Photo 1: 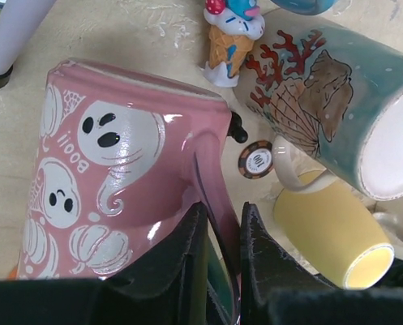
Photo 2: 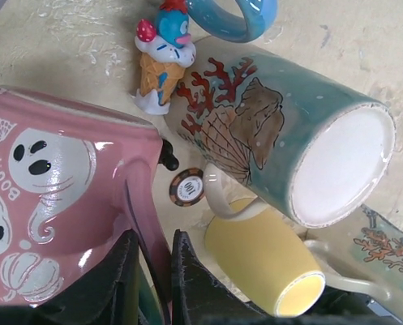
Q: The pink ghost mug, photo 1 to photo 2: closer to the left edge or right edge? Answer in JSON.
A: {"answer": "left edge"}
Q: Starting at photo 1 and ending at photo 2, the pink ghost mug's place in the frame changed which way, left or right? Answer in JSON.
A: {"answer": "left"}
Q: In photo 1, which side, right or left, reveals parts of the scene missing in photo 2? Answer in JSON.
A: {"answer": "left"}
